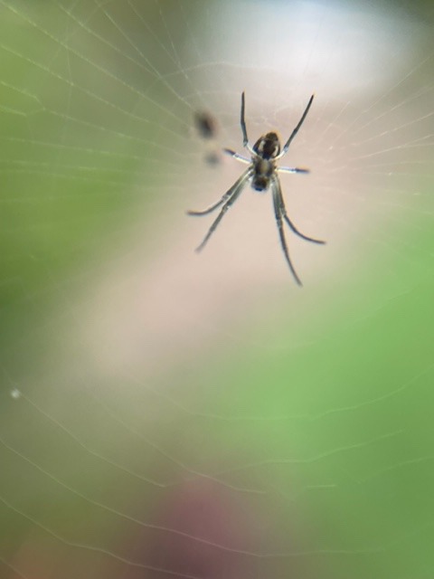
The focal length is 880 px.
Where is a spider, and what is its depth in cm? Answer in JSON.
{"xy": [261, 181], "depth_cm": 9.0}
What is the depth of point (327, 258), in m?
0.105
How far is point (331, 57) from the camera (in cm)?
10.2
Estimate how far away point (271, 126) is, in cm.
9.6
